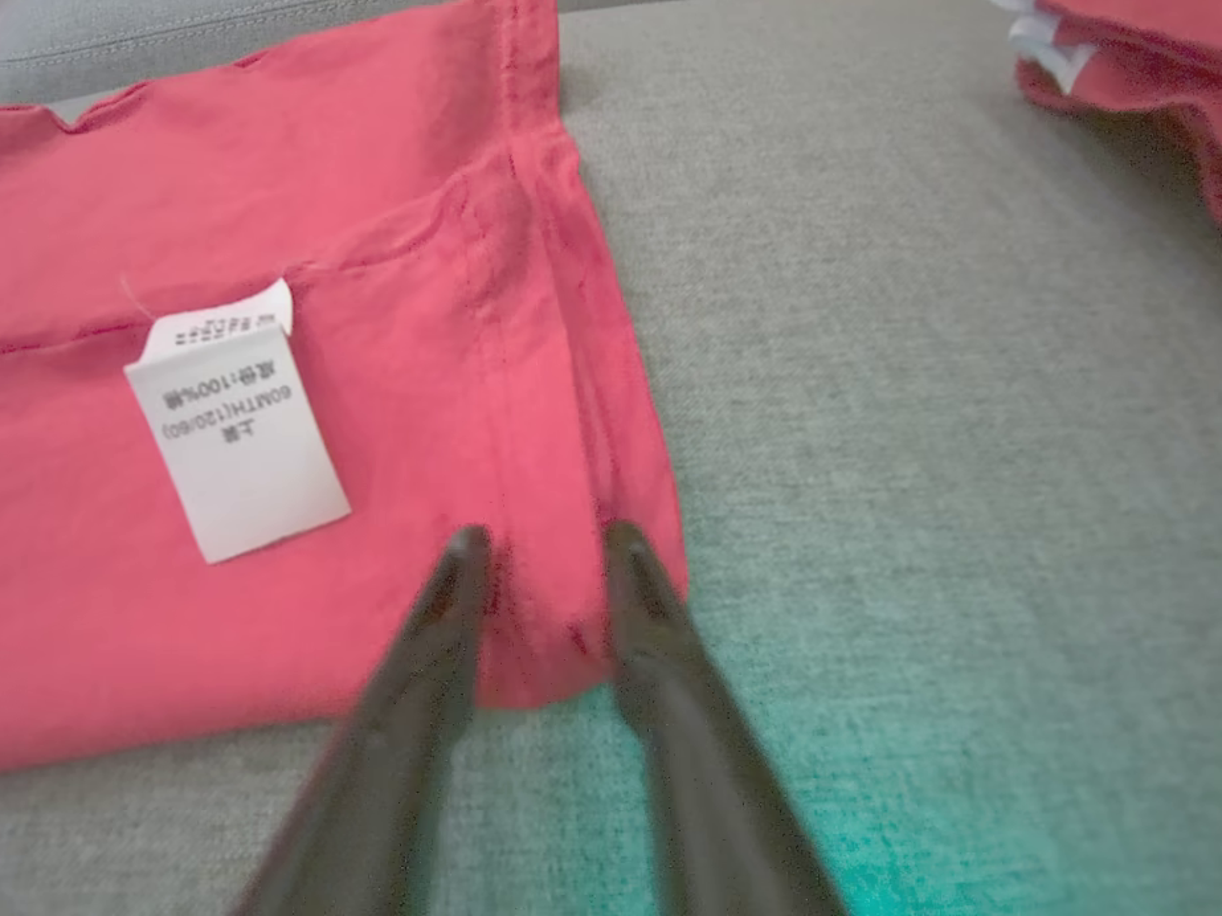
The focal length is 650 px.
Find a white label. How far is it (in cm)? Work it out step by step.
Position in the image: (221, 395)
Opposite edges: (160, 450), (305, 398)
Apparent span = √((305 − 160)² + (450 − 398)²) = 154 px
Actual span ≈ 2.4 cm
Distance from the camera = focal length × actual span / apparent span = 650 × 2.4 / 154 = 10.1 cm
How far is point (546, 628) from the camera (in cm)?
9.3
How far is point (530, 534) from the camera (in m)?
0.100
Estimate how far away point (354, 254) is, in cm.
13.6
